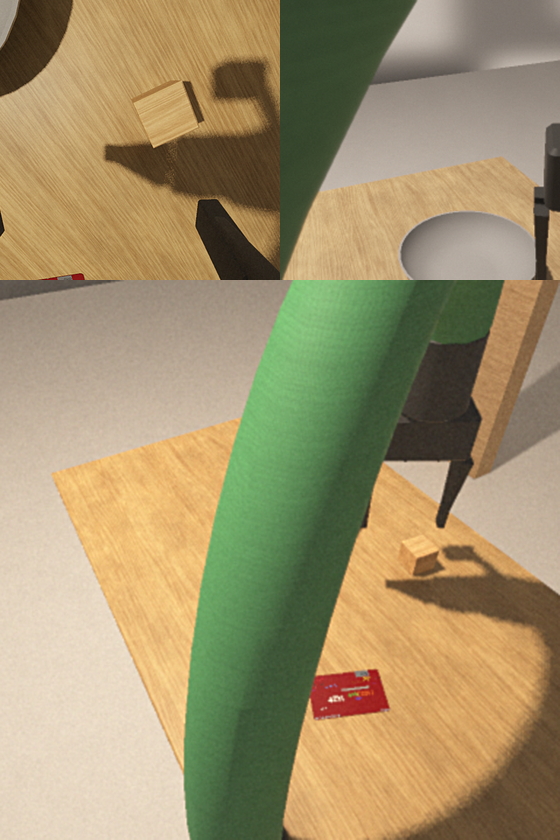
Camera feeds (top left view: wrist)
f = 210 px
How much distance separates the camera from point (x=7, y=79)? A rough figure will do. about 17 cm
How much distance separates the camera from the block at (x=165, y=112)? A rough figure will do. about 15 cm
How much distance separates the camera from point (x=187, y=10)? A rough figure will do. about 17 cm
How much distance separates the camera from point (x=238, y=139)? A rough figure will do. about 20 cm
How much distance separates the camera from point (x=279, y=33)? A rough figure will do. about 18 cm
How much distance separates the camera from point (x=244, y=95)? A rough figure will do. about 19 cm
